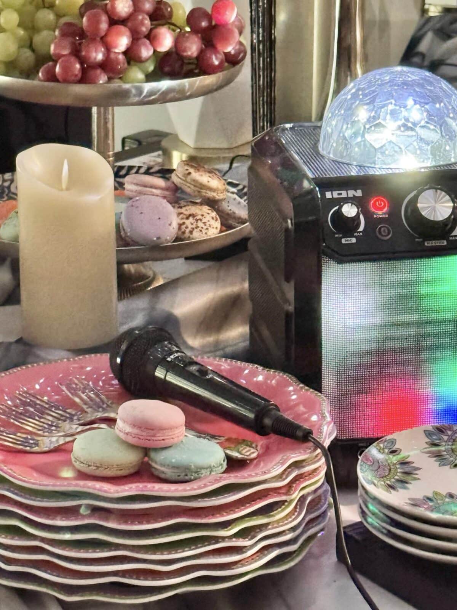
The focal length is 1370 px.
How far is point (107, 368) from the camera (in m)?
0.972
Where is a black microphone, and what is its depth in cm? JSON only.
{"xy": [192, 383], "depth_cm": 90.8}
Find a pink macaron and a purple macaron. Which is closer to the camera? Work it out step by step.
Pink macaron: at (151, 423), depth ≈ 83.8 cm
Purple macaron: at (149, 221), depth ≈ 114.3 cm
Depths: 83.8 < 114.3
Answer: pink macaron
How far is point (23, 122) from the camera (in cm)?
151.8
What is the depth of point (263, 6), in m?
1.298
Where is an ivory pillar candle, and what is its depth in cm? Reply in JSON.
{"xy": [67, 246], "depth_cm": 106.0}
